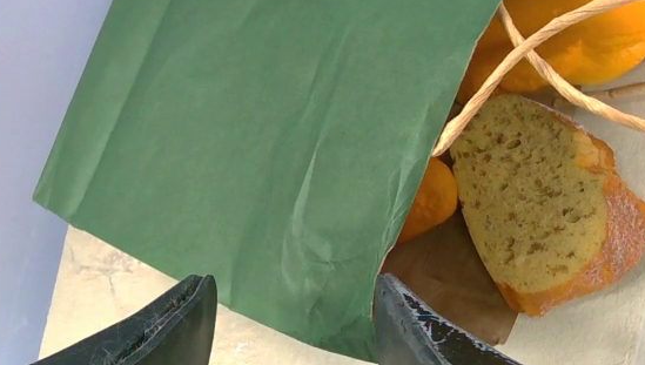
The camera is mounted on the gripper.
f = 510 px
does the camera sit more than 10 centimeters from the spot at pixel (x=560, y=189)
yes

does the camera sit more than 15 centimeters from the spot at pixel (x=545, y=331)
yes

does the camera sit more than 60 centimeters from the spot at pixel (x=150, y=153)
no

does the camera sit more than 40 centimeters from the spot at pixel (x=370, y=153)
no

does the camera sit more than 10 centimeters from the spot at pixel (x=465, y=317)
yes

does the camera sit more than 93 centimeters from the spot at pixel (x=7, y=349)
no

